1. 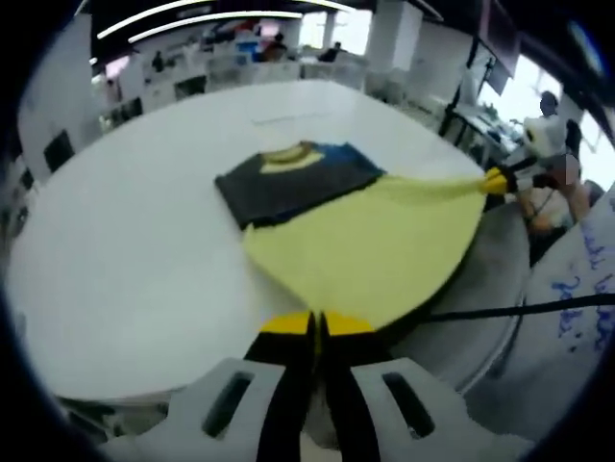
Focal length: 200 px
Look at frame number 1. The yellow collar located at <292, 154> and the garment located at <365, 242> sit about 11 inches from each other.
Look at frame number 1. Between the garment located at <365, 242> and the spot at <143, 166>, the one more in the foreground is the garment located at <365, 242>.
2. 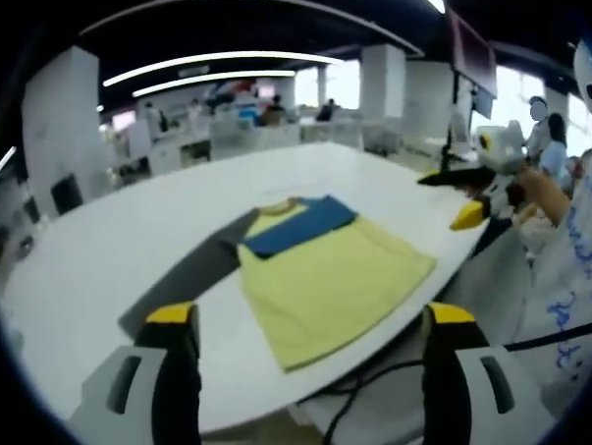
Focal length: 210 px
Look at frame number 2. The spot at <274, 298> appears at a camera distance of 13 inches.
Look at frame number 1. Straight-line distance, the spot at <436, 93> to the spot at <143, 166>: 201 inches.
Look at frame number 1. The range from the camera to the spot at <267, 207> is 13 inches.
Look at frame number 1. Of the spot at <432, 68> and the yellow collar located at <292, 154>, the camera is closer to the yellow collar located at <292, 154>.
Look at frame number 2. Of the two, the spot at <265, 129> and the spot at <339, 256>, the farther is the spot at <265, 129>.
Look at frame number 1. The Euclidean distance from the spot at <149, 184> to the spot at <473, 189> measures 26 inches.
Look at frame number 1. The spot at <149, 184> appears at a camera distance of 14 inches.
